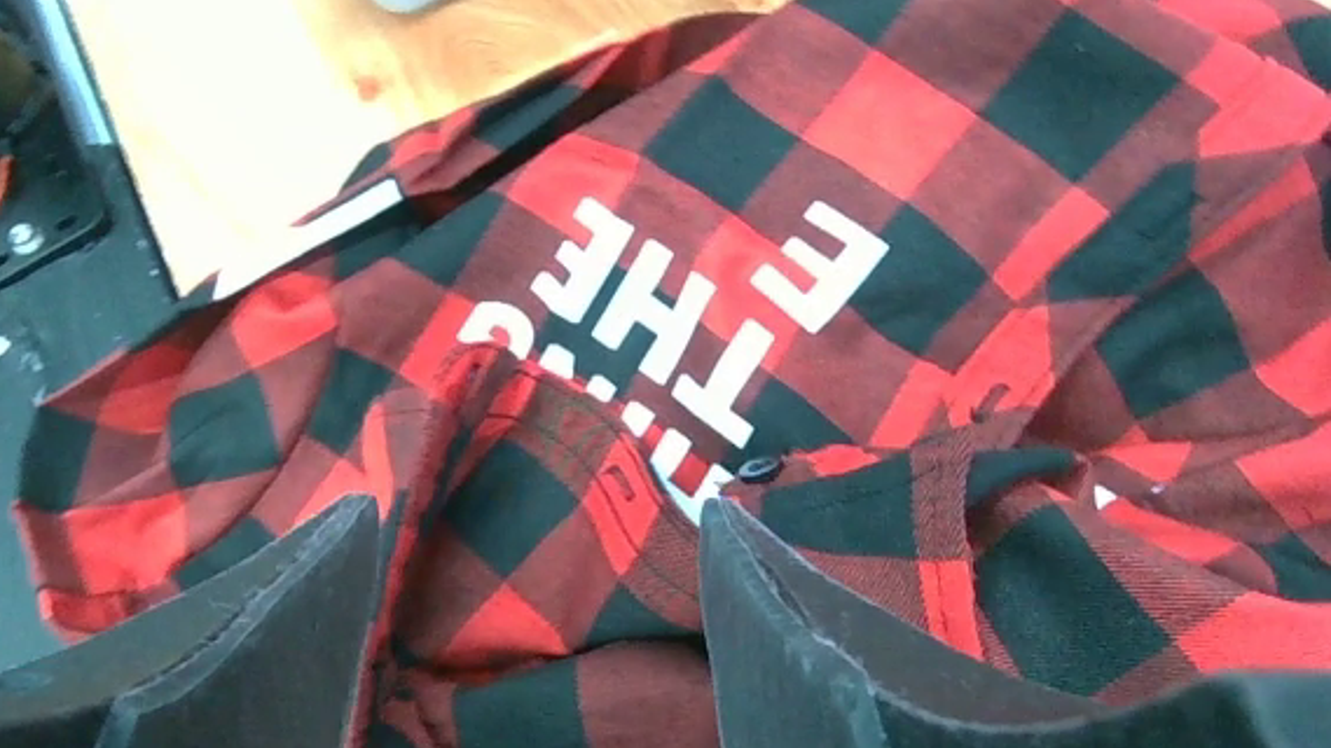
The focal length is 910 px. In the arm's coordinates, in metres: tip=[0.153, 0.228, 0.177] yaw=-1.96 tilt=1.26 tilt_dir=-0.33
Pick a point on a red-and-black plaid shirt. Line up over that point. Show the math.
Red-and-black plaid shirt: at (953, 237)
Where the gripper would land: (629, 633)
Error right in the picture: about 0.104 m
Error up in the picture: about 0.114 m
Picture right, in the arm's axes = (cos(yaw), sin(yaw)) = (cos(-1.96), sin(-1.96)) = (-0.379, -0.925)
Picture up, in the arm's axes = (-sin(yaw), cos(yaw)) = (0.925, -0.379)
Move = error right * picture right + error up * picture up = 0.104 * (-0.379, -0.925) + 0.114 * (0.925, -0.379) = (0.066, -0.139) m
Goal = tip + move = (0.153, 0.228) + (0.066, -0.139) = (0.219, 0.089) m
Length of the move = sqrt(0.066^2 + (-0.139)^2) = 0.154 m
Lined up to begin with (within 0.02 m)? 0.154 >= 0.02, so no
